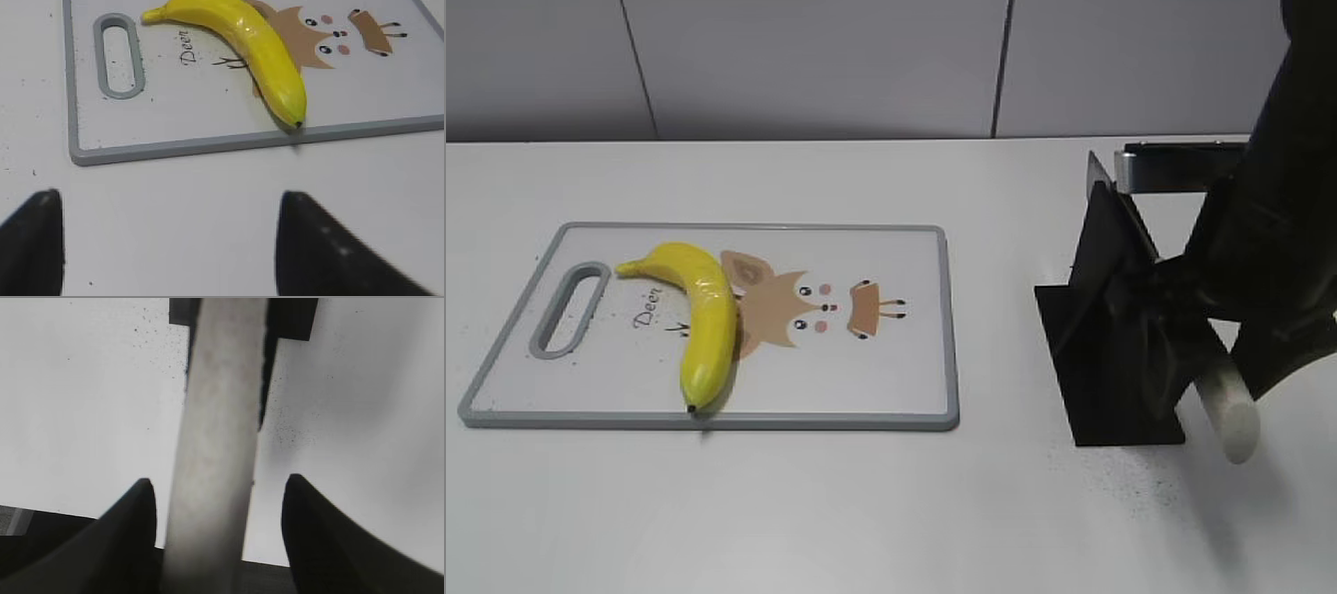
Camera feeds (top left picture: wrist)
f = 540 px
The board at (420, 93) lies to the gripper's right.
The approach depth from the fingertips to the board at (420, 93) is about 32.8 centimeters.
